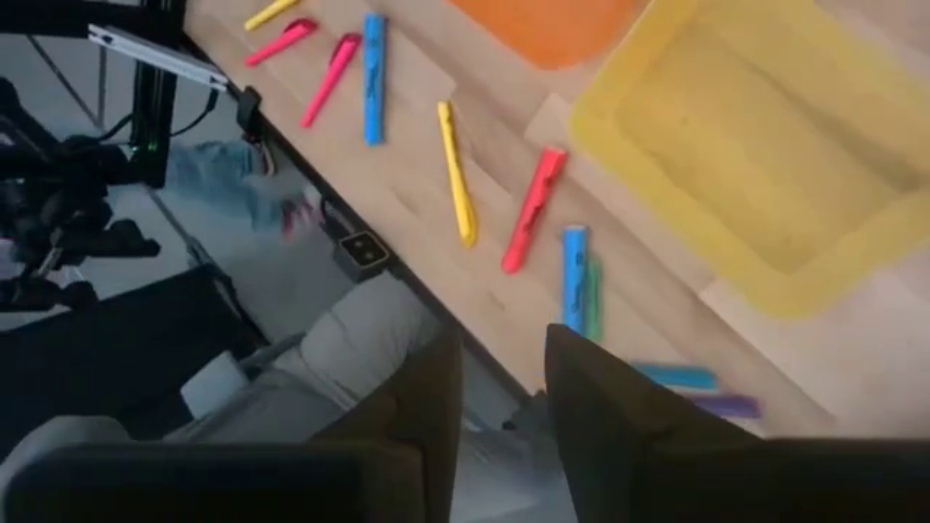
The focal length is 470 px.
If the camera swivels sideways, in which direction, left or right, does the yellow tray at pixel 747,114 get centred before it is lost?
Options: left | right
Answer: right
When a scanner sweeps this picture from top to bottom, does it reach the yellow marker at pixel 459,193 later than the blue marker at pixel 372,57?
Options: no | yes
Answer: yes
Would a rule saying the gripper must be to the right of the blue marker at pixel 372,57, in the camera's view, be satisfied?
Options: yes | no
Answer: yes
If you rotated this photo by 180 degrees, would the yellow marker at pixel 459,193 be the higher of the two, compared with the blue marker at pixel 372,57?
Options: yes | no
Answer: yes
